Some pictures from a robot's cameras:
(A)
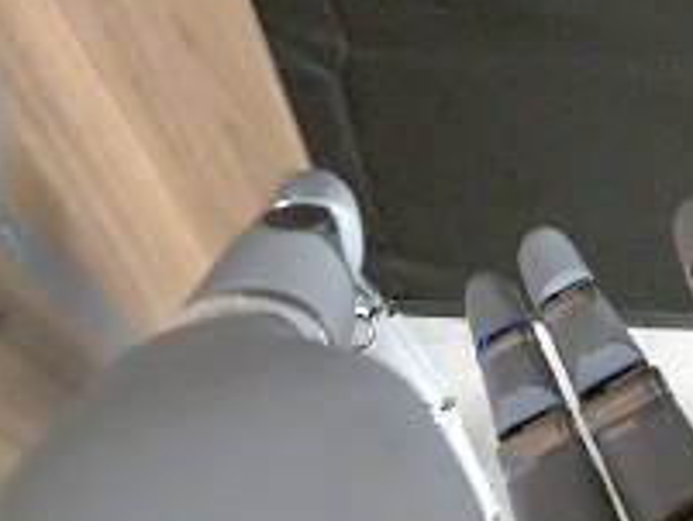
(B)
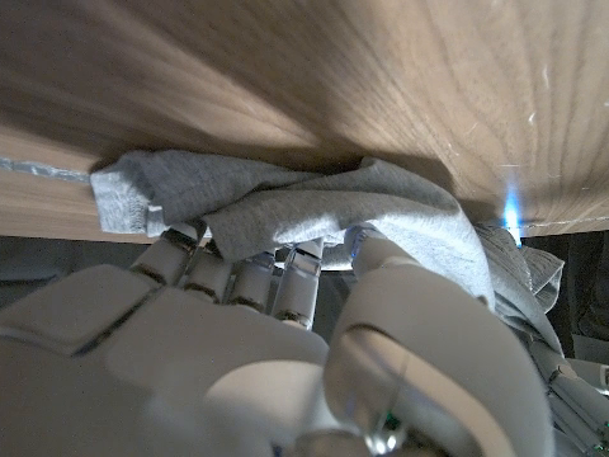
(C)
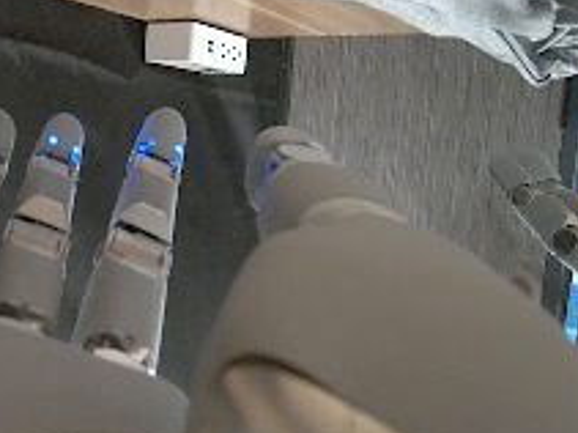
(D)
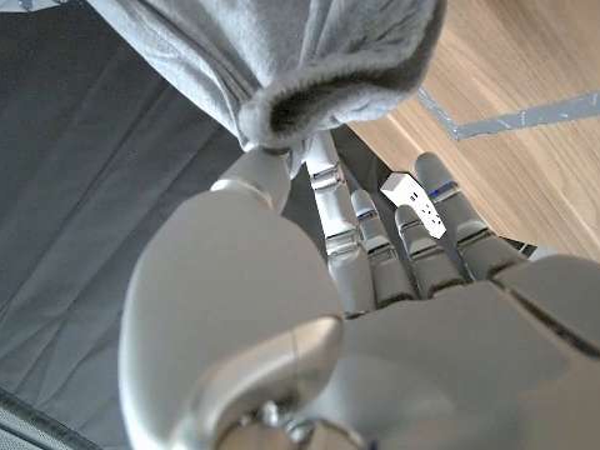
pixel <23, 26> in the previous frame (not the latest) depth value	563 mm
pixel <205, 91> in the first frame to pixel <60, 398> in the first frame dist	215 mm
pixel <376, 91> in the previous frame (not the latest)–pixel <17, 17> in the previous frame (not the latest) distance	1713 mm
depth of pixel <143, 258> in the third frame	115 mm
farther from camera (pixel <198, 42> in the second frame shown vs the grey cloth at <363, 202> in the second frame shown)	the grey cloth at <363, 202> in the second frame shown
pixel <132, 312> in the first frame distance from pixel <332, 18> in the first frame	254 mm
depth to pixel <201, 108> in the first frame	522 mm
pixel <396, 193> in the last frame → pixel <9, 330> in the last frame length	771 mm
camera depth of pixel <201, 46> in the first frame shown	521 mm
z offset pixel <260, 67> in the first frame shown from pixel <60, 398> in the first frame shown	221 mm
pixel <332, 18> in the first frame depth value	582 mm
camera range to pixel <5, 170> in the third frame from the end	125 mm
